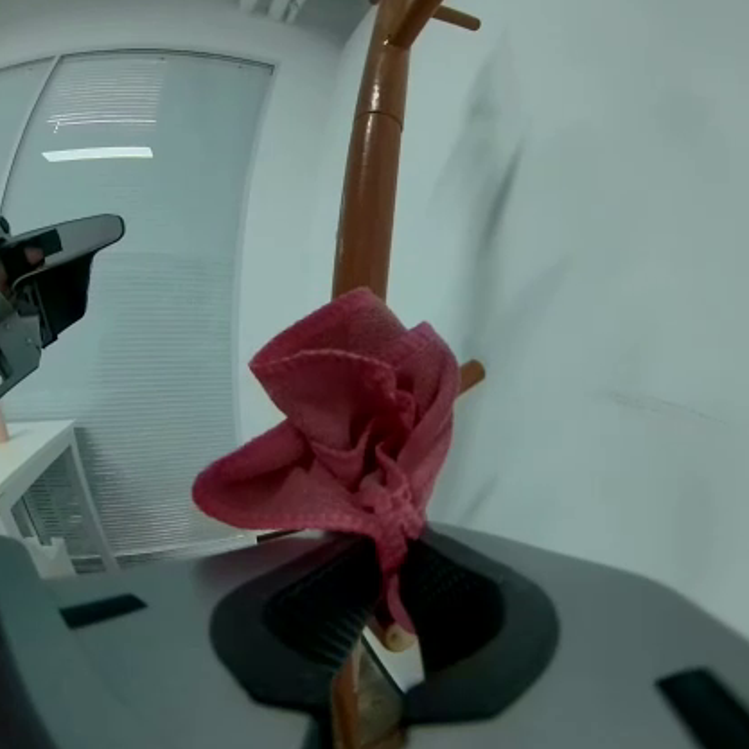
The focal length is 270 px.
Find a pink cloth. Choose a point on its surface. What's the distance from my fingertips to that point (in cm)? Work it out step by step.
Where the fingertips would meet: pixel (374, 515), depth: about 10.7 cm
Pink cloth: pixel (363, 390), depth: about 10.0 cm
Ahead = object depth - fingertip depth = 10.0 - 10.7 = -0.7 cm
Right of the fingertips: about -0.3 cm
Down from the fingertips: about -5.2 cm
Total distance = sqrt(ahead^2 + right^2 + down^2) = sqrt((-0.7)^2 + (-0.3)^2 + (-5.2)^2) = 5.3 cm
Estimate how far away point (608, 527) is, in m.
0.219
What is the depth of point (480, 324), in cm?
35.5
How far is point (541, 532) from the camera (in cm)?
28.5
